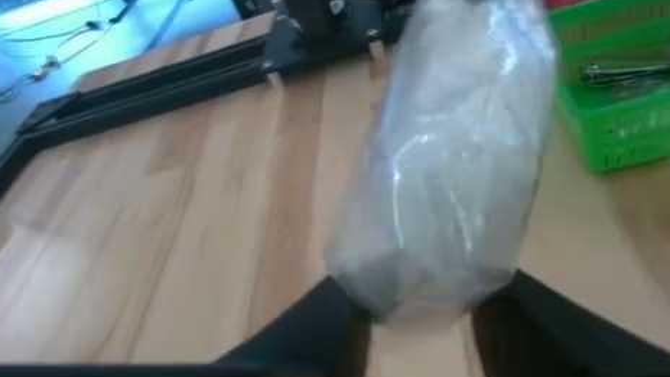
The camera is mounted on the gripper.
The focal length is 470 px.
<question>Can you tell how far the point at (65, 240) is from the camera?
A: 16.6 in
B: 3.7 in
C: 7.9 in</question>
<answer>A</answer>
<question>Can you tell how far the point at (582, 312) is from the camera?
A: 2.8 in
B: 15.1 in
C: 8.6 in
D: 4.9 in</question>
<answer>A</answer>
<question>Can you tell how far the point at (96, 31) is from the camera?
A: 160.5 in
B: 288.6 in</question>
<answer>A</answer>
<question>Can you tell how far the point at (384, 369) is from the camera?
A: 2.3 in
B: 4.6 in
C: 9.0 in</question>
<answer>C</answer>
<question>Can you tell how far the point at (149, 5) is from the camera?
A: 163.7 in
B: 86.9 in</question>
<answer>A</answer>
